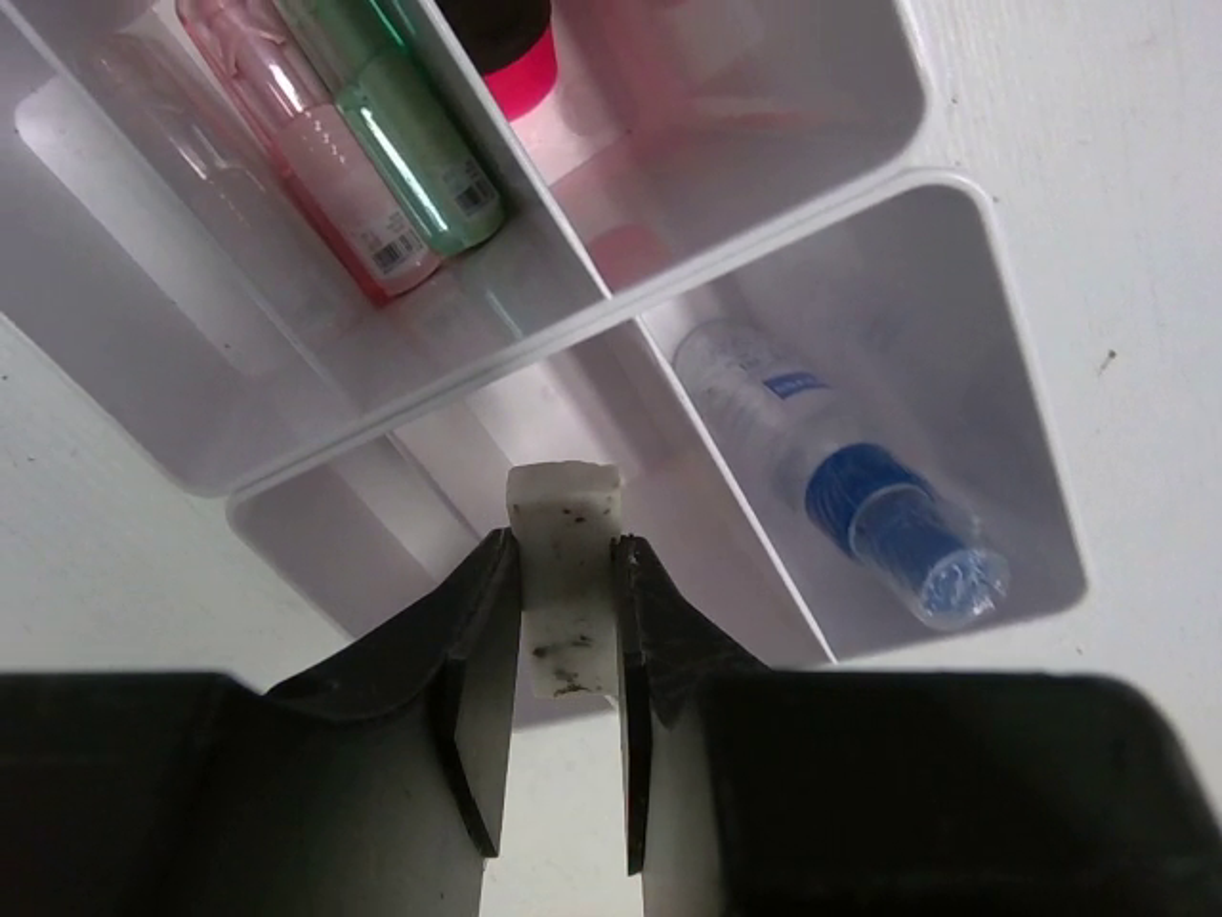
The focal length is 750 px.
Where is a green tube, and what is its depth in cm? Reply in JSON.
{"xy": [388, 104], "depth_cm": 18.1}
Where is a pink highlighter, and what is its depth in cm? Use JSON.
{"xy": [243, 39], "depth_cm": 17.6}
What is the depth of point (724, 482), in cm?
14.1
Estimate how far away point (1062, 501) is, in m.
0.131
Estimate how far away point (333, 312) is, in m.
0.204
